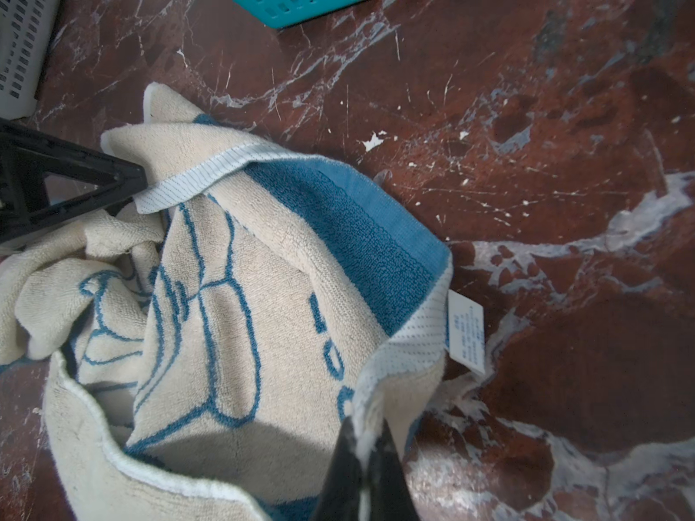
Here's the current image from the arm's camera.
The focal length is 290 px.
Prompt: So how far away from us is pixel (37, 219) in this picture (centimetres)?
Response: 17.4 cm

Prompt: Please give distance of pixel (37, 219) from pixel (300, 502). (in centimetres)
Response: 20.5 cm

Prompt: How far is pixel (57, 37) located from pixel (314, 107) (centimetres)?
Response: 45.2 cm

Prompt: Give the depth of pixel (314, 107) relative to the camera. (in centimetres)
Response: 20.0 cm

Prompt: Depth to pixel (57, 37), please. (in centimetres)
Response: 40.8 cm

Prompt: What's the distance to pixel (55, 273) from the camera position (centimetres)?
Response: 20.7 cm

Prompt: What distance separates pixel (560, 300) from pixel (89, 229) (centimetres)?
Response: 28.5 cm

